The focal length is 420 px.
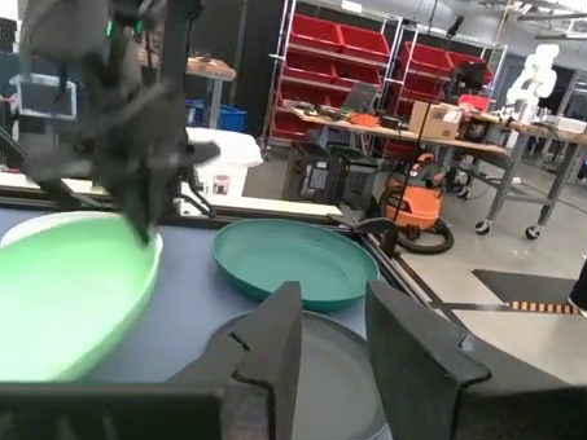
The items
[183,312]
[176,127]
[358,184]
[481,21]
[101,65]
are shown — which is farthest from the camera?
[481,21]

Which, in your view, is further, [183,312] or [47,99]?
[47,99]

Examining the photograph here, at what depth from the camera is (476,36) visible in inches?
176.12

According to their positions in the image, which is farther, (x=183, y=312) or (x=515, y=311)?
(x=515, y=311)

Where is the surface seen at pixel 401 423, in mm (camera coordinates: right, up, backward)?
(21, -39, -80)

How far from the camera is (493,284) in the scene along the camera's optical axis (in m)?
2.71

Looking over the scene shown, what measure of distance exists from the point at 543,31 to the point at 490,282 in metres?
3.44

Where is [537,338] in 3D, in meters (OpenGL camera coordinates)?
(1.290, -0.628, -2.204)

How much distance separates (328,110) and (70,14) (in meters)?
2.99

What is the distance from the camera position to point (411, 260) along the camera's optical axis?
281.9 centimetres

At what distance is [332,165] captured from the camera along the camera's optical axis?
2.91 meters

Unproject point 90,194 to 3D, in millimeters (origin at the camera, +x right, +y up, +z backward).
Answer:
(-348, 43, -713)

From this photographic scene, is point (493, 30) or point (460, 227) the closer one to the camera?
point (460, 227)

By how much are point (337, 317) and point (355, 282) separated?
7.7cm

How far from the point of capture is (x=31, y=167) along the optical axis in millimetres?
346

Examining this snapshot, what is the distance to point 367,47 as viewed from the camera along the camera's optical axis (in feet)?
12.46

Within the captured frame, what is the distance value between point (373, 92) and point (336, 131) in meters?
0.51

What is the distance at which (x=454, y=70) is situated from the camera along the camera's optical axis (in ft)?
12.53

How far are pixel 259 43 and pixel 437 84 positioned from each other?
1.65 meters

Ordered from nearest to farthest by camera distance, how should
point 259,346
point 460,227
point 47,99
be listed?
point 259,346 → point 47,99 → point 460,227

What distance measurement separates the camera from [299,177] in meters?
3.03

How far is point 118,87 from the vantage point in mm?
380

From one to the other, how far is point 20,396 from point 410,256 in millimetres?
2949
